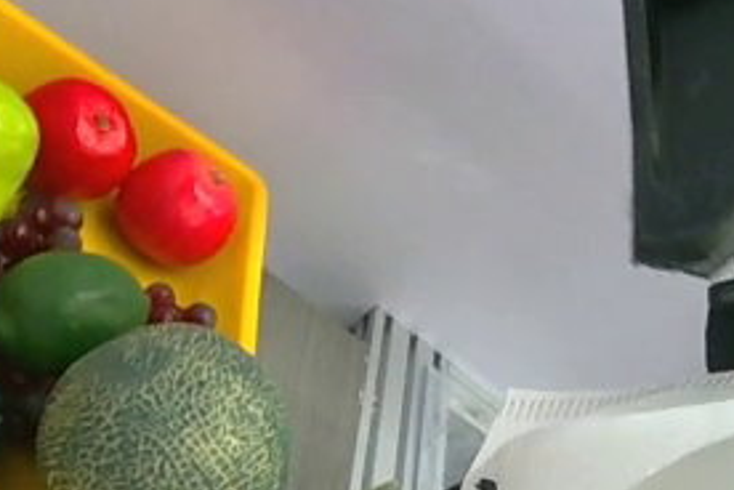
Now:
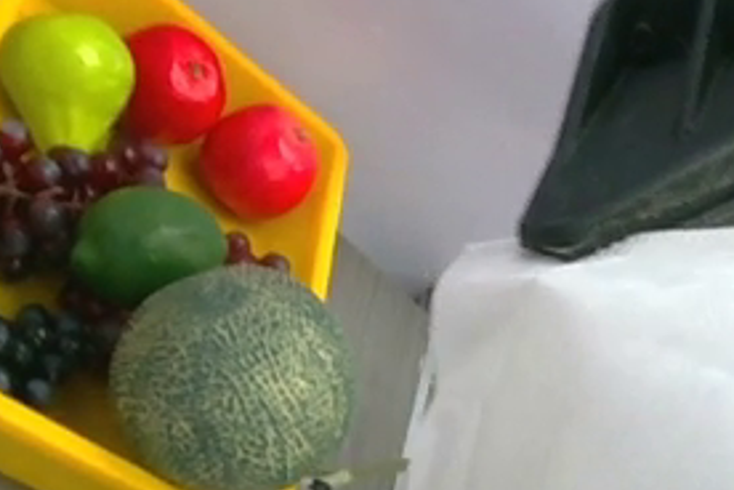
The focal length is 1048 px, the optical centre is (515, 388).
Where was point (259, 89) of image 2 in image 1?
[169, 133]
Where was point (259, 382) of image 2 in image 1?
[189, 444]
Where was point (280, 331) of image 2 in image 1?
[207, 390]
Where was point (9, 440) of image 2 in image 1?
out of view
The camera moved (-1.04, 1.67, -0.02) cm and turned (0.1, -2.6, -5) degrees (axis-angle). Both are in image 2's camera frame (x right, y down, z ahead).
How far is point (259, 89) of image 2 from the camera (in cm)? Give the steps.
Match in image 1: (169, 133)
Lens distortion: small
With the camera's turn undone = (169, 133) rotated by (-0.1, 2.6, 5) degrees = (244, 112)
Shift in y = 112 - 89 = 23 px
Pixels from centre = 112 - 388 = -276 px
Depth = (focal length × move down - pixels from centre × move ahead) / shift = (1048 × 1.67 - (-276) × (-0.02)) / 23 = (1750.16 - 5.52) / 23 = 1744.64 / 23 = 75.9 cm
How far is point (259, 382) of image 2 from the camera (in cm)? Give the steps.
Match in image 1: (189, 444)
Lens distortion: small
With the camera's turn undone = (189, 444) rotated by (-0.1, 2.6, 5) degrees = (237, 419)
Shift in y = 419 - 382 = 37 px
Pixels from centre = 419 - 388 = 31 px
Depth = (focal length × move down - pixels from centre × move ahead) / shift = (1048 × 1.67 - 31 × (-0.02)) / 37 = (1750.16 - (-0.62)) / 37 = 1750.78 / 37 = 47.3 cm
